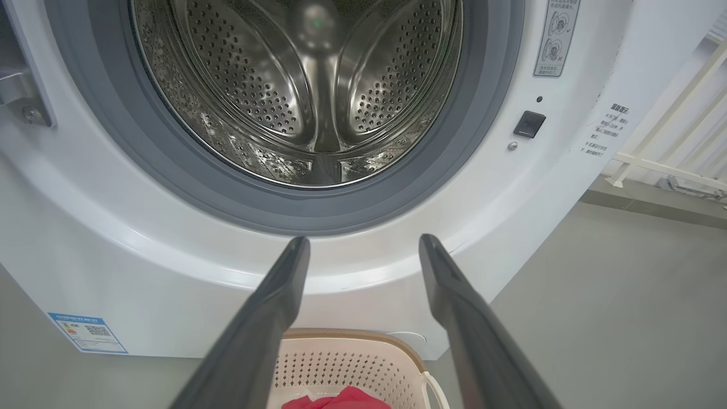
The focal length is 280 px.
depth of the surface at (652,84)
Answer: 20.2 cm
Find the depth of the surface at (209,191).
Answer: 26.7 cm
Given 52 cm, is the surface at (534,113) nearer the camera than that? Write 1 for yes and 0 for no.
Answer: 1
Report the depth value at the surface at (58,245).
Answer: 25.0 cm
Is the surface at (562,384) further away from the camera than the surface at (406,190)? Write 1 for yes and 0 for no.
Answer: 1
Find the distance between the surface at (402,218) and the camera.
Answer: 30.7 cm
